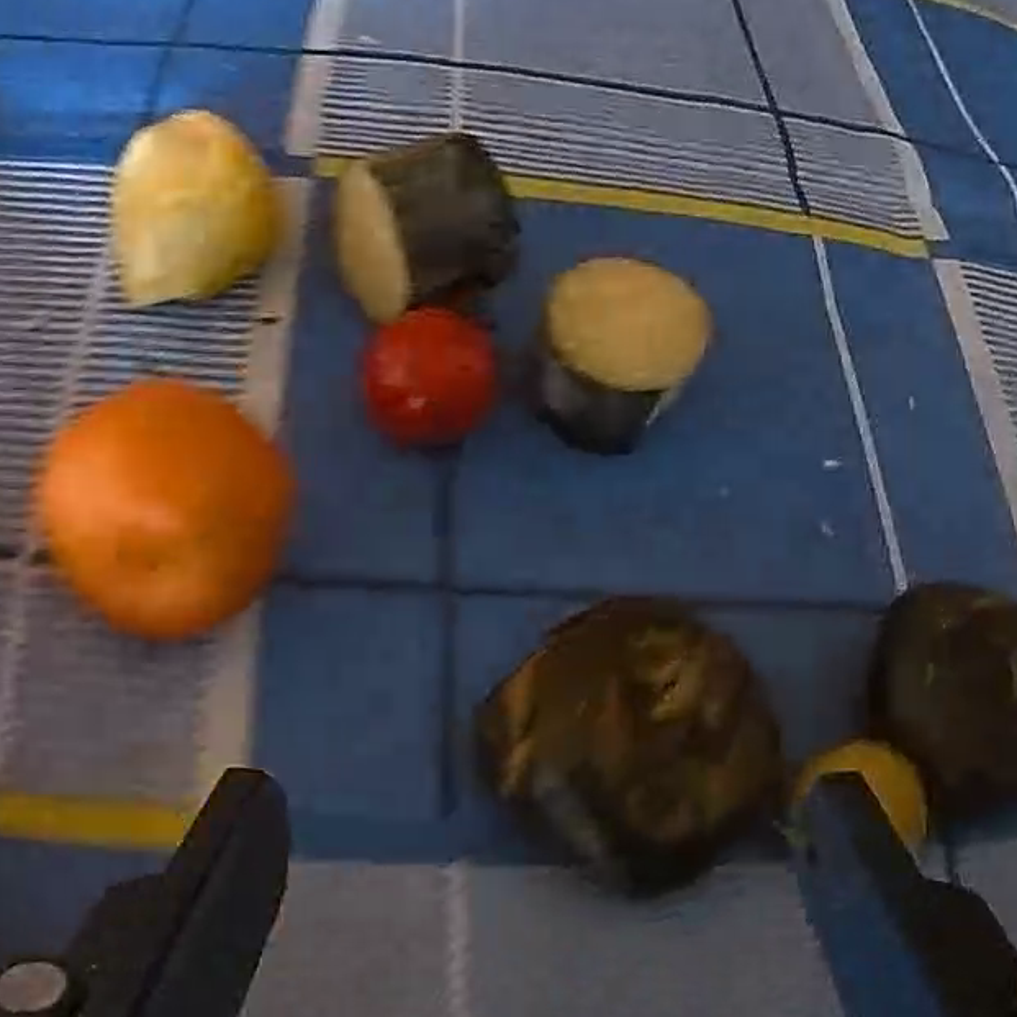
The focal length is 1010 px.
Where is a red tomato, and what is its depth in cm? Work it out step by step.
Pixel: (428, 374)
Edges: (429, 307), (429, 446)
Size in pixels = 446 − 307 = 139 px
Actual size ≈ 2.6 cm
Depth = focal length × actual size ÷ size in pixels = 1010 × 2.6 ÷ 139 = 18.9 cm
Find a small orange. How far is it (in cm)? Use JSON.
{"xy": [162, 506], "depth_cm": 14.3}
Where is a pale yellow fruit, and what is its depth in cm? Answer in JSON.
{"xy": [190, 189], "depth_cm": 18.8}
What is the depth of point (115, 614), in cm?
15.2
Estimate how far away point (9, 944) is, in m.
0.134
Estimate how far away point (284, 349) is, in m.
0.204
